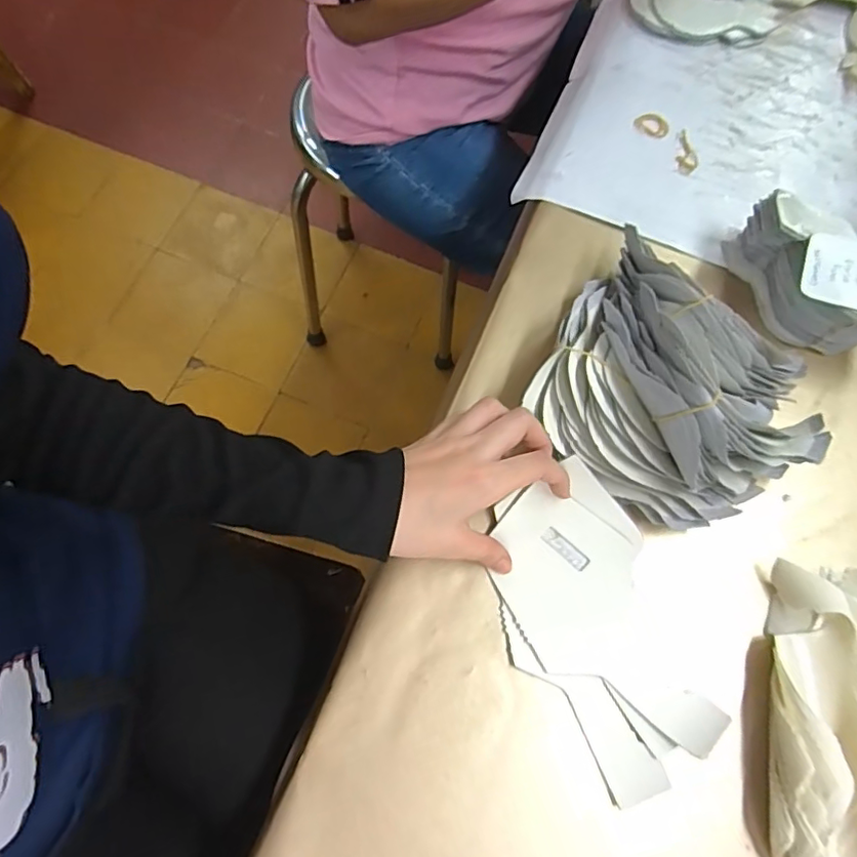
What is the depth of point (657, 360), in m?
0.35
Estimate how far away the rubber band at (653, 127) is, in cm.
52.0
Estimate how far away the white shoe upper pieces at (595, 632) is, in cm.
36.5
